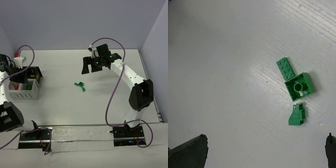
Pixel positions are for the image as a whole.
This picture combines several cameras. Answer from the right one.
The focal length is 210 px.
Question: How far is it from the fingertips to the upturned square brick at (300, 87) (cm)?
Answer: about 16.8 cm

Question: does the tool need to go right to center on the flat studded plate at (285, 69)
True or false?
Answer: true

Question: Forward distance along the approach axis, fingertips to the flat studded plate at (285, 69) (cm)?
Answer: about 17.0 cm

